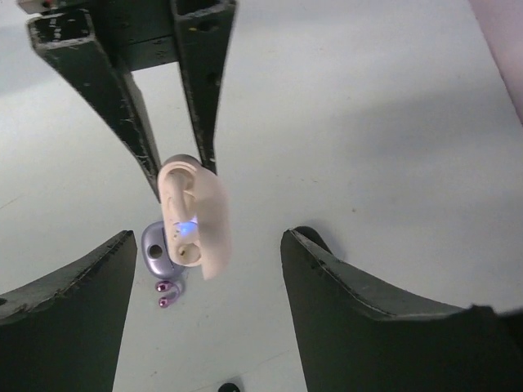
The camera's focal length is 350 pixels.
<question>Need to know: does aligning with the lavender earbud at 164,285 require a leftward move of the jaws? (yes/no)</question>
<answer>yes</answer>
<question>What distance separates the lavender earbud at 164,285 from the camera? Measure in inches.</question>
<answer>approximately 15.2 in</answer>
